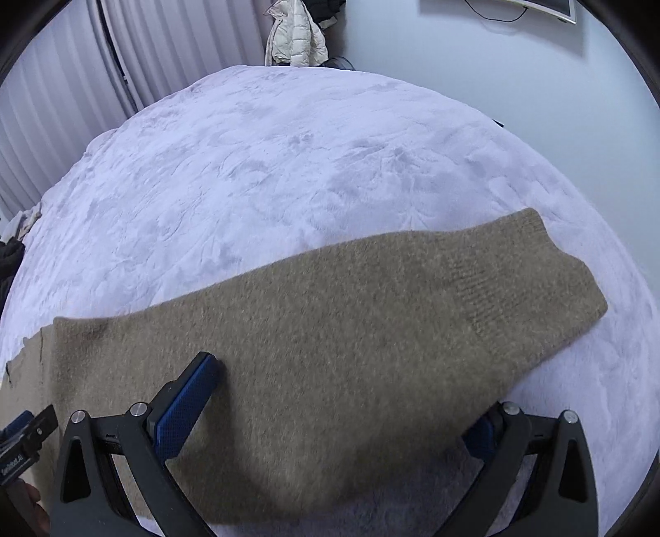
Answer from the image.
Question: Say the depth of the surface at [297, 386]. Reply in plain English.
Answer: Its depth is about 9.4 centimetres.

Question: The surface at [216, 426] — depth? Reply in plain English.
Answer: The depth is 9.1 centimetres.

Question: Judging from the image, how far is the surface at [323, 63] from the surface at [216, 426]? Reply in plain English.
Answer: I get 175.0 centimetres.

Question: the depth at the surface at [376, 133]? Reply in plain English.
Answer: 18.4 centimetres, roughly.

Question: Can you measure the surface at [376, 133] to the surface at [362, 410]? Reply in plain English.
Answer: Best guess: 20.1 centimetres.

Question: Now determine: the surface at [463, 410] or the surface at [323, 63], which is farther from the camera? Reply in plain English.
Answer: I think the surface at [323, 63].

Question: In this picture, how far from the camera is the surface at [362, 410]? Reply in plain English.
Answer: 8.5 centimetres.

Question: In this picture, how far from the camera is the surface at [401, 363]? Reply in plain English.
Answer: 9.0 centimetres or so.

